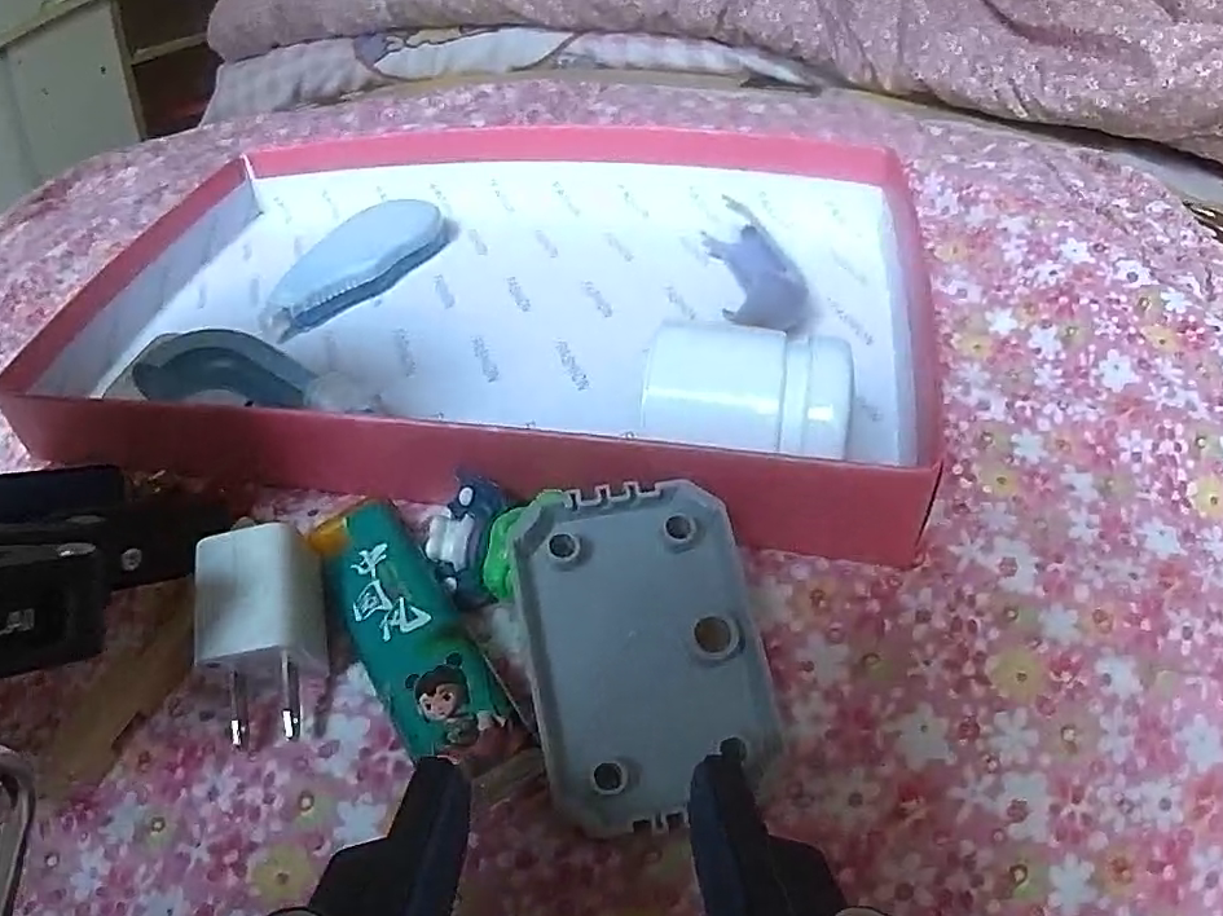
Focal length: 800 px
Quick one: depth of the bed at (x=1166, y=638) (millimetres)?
150 millimetres
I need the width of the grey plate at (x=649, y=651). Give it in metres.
0.045 metres
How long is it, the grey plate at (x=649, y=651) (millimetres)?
66 millimetres
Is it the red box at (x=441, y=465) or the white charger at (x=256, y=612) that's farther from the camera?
The red box
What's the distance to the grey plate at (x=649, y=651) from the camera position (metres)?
0.151 metres
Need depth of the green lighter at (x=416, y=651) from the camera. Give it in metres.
0.159 metres
